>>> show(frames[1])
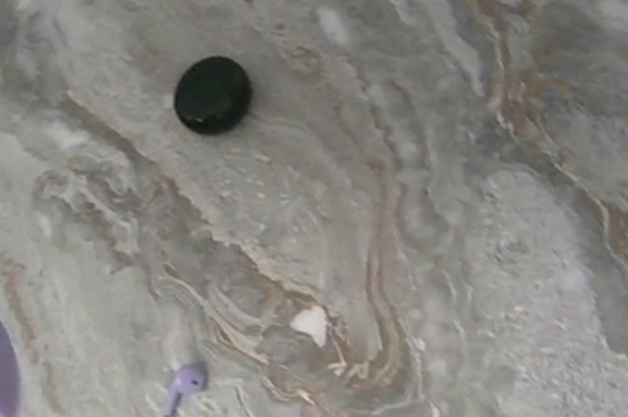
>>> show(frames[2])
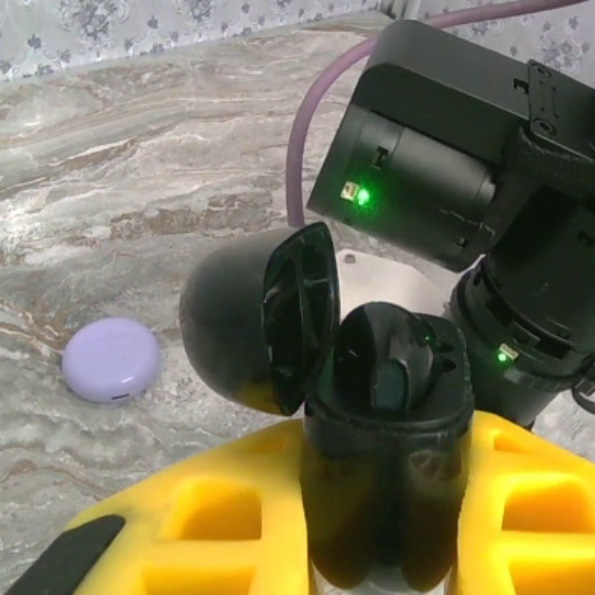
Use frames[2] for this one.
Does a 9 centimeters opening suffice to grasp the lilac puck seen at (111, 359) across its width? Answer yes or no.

Yes.

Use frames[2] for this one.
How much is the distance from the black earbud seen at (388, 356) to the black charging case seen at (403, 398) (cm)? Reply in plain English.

~0.5 centimeters

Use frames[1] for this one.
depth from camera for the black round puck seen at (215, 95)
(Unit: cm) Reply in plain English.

The black round puck seen at (215, 95) sits about 42.7 centimeters away.

